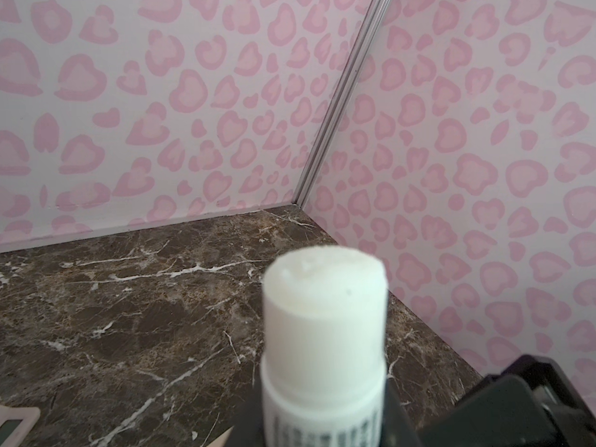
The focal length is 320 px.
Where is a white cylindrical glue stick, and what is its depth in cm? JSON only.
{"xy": [333, 371], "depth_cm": 5.5}
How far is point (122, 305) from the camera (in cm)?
45.8
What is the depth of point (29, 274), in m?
0.441
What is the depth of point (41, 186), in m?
0.478
